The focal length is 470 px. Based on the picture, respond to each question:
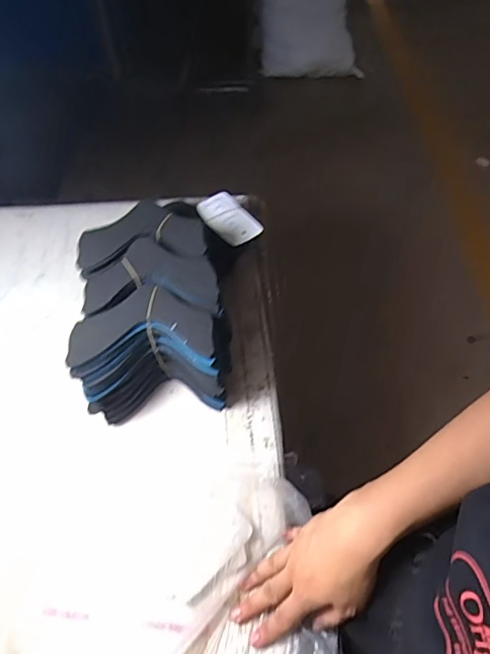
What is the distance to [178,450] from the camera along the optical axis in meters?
0.602

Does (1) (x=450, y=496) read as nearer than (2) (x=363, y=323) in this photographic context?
Yes

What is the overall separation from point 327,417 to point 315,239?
699mm

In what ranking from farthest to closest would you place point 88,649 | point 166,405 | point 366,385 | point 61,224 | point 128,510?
point 366,385, point 61,224, point 166,405, point 128,510, point 88,649

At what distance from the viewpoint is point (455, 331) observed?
1732 millimetres

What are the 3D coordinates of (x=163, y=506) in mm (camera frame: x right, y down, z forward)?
(-98, 216, 569)

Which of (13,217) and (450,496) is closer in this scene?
(450,496)

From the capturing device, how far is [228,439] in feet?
1.973

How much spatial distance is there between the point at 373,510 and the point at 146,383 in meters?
0.314

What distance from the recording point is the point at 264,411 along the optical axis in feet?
2.015

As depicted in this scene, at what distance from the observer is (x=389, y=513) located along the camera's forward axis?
400 mm

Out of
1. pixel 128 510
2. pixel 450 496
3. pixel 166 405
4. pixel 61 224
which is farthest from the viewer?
pixel 61 224

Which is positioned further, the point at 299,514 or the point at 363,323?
the point at 363,323

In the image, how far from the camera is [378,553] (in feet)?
1.296

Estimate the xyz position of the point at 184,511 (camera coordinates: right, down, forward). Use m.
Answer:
(-0.072, 0.220, 0.565)

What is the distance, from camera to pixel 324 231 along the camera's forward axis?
184.5cm

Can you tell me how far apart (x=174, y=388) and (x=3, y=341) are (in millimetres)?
271

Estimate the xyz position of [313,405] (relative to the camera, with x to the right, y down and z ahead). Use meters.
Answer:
(0.274, 0.313, 1.884)

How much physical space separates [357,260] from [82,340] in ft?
4.868

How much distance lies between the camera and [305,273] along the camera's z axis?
188.5 cm

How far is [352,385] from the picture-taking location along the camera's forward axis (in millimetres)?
1843

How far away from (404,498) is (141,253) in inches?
15.22

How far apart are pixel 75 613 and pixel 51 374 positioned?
294mm
